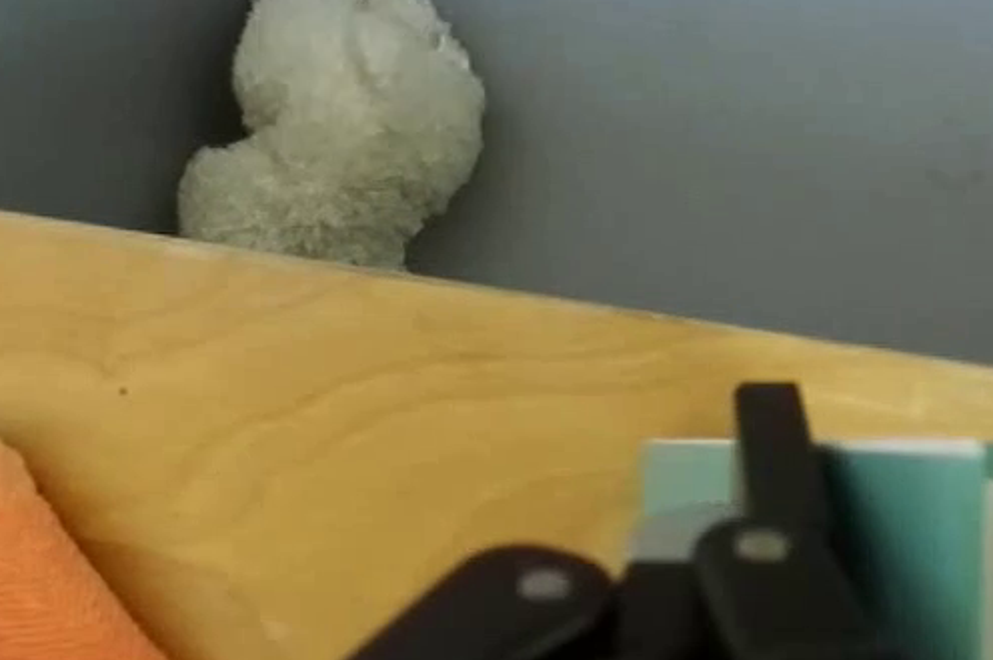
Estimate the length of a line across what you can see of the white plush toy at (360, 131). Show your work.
True size: about 8.4 cm
Edge pixels: (235, 84), (469, 173)
Apparent size = sqrt((469 - 235)^2 + (173 - 84)^2) = 250 px
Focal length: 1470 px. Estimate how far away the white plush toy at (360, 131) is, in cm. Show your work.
Distance from the camera = focal length * true size / apparent size = 1470 * 8.4 / 250 = 49.4 cm
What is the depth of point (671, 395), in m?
0.281
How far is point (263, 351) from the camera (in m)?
0.306
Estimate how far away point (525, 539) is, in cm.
28.7
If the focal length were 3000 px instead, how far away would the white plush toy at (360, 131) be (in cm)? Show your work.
Distance from the camera = focal length * true size / apparent size = 3000 * 8.4 / 250 = 100.8 cm
